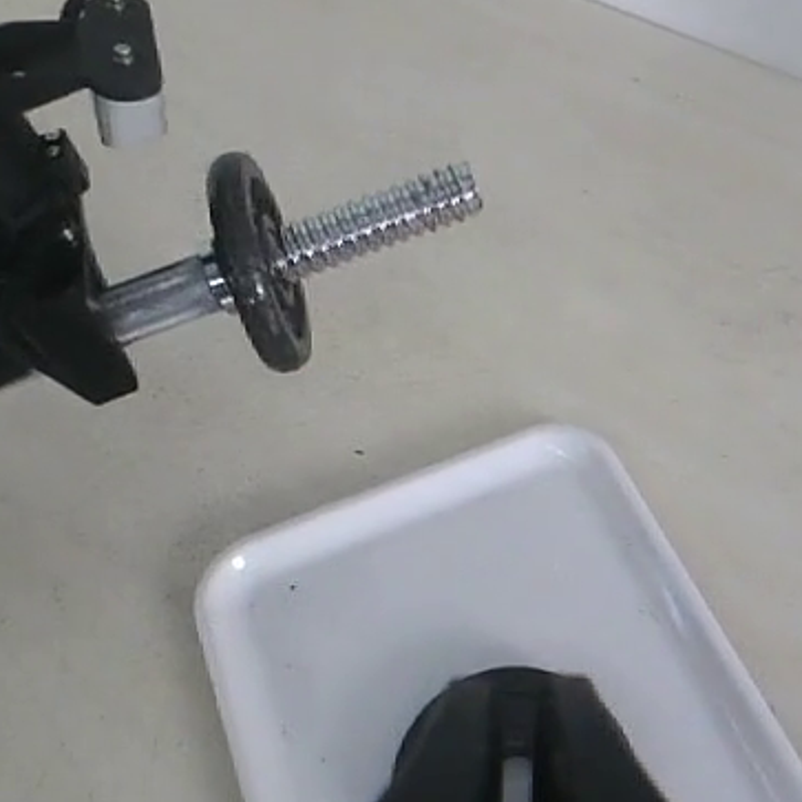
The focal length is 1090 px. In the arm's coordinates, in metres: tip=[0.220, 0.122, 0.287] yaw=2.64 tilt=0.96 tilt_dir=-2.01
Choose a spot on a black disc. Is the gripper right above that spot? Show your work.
Black disc: pixel (250, 252)
Where the gripper would land: below the picture
Gap right in the picture ~ -0.102 m
Gap up in the picture ~ 0.223 m
Picture right, in the arm's axes = (cos(yaw), sin(yaw)) = (cos(2.64), sin(2.64)) = (-0.877, 0.481)
Picture up, in the arm's axes = (-sin(yaw), cos(yaw)) = (-0.481, -0.877)
Move = gap right * picture right + gap up * picture up = -0.102 * (-0.877, 0.481) + 0.223 * (-0.481, -0.877) = (-0.018, -0.245) m
New position = tip + move = (0.220, 0.122) + (-0.018, -0.245) = (0.202, -0.123) m
Distance to move = sqrt((-0.018)**2 + (-0.245)**2) = 0.246 m
Lined up (within 0.02 m)? 0.246 >= 0.02, so no
